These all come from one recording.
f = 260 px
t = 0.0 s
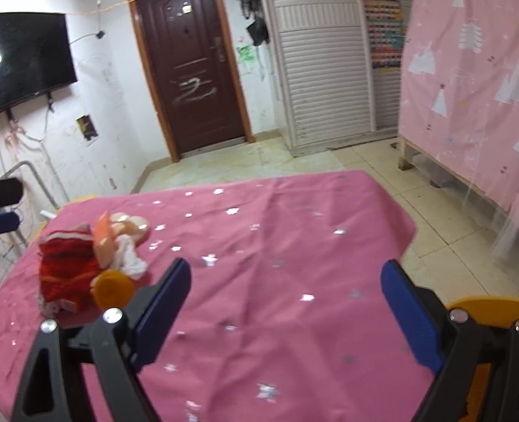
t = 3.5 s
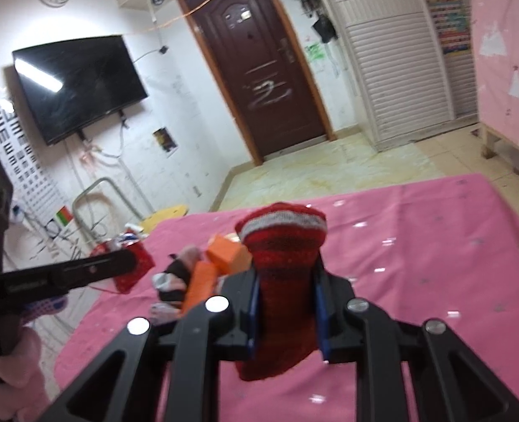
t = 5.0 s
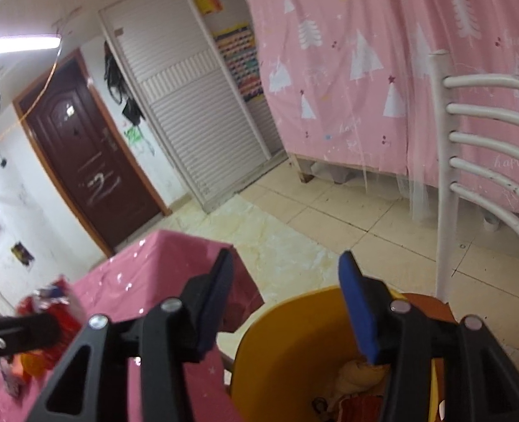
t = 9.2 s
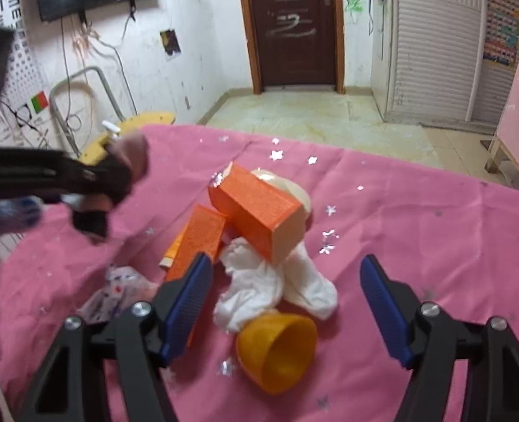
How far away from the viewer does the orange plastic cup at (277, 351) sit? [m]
0.11 metres.
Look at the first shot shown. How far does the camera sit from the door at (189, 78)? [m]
2.26 metres.
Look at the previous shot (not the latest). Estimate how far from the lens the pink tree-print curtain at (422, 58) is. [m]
0.67 metres.
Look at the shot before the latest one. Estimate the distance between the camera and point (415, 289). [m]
0.82 metres.
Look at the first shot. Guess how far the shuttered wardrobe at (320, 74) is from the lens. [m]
1.73 metres.
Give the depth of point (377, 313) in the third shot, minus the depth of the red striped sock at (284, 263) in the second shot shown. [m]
-0.03 metres.
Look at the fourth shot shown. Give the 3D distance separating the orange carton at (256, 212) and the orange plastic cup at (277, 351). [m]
0.08 metres.
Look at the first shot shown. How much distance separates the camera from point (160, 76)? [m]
2.19 metres.
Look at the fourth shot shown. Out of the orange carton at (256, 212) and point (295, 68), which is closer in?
The orange carton at (256, 212).
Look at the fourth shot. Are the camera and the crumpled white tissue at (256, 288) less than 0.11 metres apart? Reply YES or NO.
NO.
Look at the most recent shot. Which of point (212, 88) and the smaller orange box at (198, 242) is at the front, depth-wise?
The smaller orange box at (198, 242).
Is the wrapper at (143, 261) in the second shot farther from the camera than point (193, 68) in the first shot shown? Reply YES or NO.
NO.
